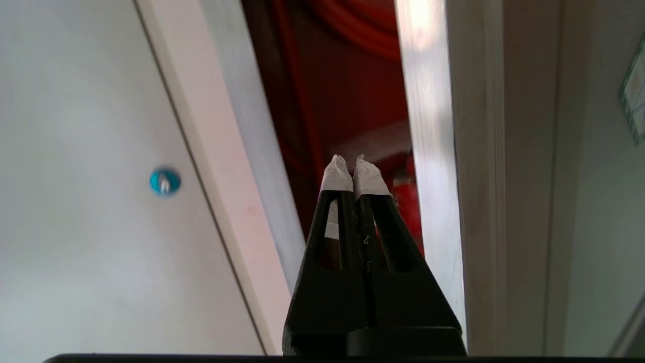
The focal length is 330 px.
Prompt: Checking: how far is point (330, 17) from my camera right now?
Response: The depth is 43.6 cm.

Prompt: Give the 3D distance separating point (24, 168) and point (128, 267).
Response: I get 23.5 cm.

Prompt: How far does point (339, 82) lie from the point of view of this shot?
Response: Maybe 51.9 cm.

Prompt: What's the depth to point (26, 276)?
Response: The camera is 57.4 cm from point (26, 276).

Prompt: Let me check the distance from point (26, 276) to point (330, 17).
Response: roughly 68.2 cm

